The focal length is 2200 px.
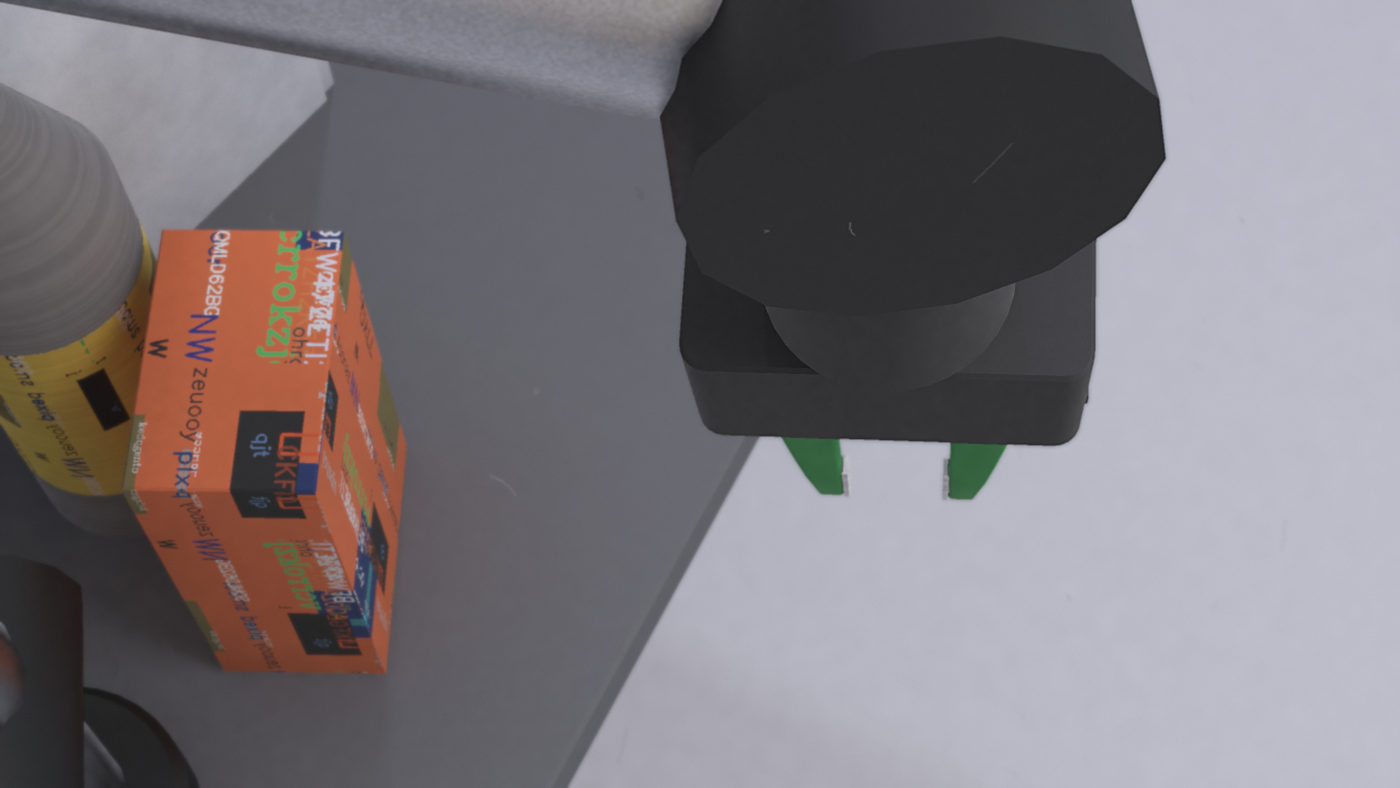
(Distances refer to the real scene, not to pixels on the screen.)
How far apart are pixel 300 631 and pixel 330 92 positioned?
0.898 ft

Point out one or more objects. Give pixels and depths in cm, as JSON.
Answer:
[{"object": "box", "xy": [269, 450], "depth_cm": 70.2}]

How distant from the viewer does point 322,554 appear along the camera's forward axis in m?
0.739

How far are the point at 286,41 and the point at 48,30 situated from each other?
493 millimetres

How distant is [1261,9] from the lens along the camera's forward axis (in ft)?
5.952

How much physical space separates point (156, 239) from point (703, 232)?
2.042ft

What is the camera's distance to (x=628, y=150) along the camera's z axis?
95.0cm

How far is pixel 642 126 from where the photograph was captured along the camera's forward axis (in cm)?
95.6

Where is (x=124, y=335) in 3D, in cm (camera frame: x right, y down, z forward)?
(-19.7, -2.0, 75.5)

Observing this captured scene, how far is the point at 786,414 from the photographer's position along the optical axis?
0.500 metres

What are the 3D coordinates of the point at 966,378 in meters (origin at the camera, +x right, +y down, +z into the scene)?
(0.057, -0.003, 0.468)

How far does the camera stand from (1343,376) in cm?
165.5

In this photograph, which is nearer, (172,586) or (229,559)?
(229,559)

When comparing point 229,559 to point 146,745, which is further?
point 146,745

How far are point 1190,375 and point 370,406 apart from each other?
98.9 centimetres

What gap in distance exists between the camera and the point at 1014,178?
1.100 ft

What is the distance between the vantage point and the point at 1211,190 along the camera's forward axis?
1.733 meters

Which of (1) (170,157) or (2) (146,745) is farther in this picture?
(1) (170,157)
